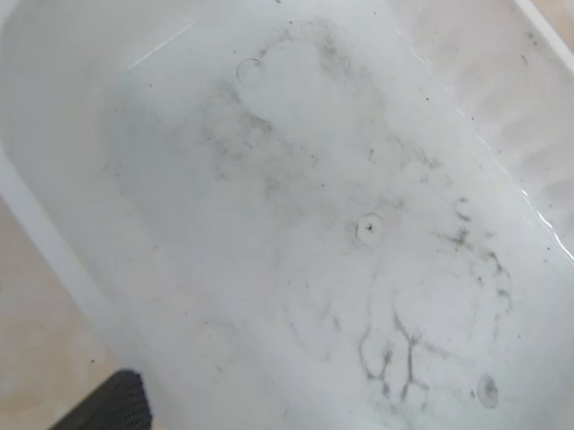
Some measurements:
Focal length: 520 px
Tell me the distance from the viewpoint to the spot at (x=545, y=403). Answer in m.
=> 0.215 m
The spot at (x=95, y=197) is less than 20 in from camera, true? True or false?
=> True
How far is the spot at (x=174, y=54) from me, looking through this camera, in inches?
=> 8.6 in
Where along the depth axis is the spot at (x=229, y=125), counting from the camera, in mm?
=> 218 mm
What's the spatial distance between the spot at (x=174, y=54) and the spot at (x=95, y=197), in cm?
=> 5.9 cm
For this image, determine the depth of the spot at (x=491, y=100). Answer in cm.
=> 21.3 cm
